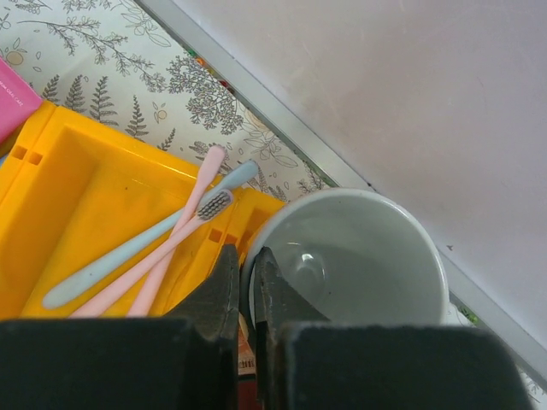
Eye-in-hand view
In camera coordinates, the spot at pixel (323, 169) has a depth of 0.334 m.
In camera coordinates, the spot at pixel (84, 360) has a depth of 0.031 m.
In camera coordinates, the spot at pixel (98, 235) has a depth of 0.272 m.
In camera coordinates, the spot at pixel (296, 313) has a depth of 0.081 m.
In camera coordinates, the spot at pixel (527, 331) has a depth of 0.341 m.
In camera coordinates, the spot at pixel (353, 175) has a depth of 0.341 m.
